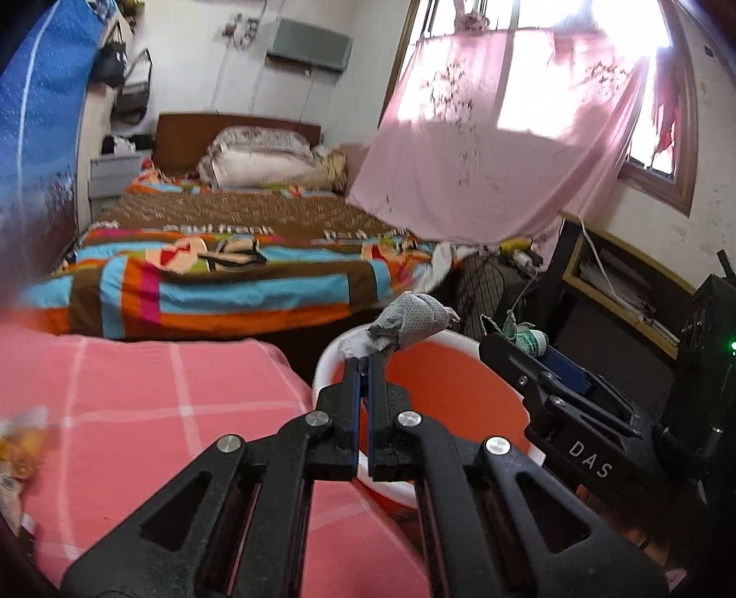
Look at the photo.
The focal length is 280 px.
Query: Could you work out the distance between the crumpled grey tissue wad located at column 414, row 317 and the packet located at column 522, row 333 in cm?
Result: 8.6 cm.
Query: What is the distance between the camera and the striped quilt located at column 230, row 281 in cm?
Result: 50.5 cm.
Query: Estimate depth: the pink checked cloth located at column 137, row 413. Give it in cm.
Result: 13.9 cm.
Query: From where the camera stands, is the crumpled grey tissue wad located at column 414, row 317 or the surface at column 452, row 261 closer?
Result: The crumpled grey tissue wad located at column 414, row 317.
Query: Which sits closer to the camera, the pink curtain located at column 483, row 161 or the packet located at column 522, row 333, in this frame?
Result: The packet.
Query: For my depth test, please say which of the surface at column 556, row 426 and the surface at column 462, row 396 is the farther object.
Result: The surface at column 462, row 396.
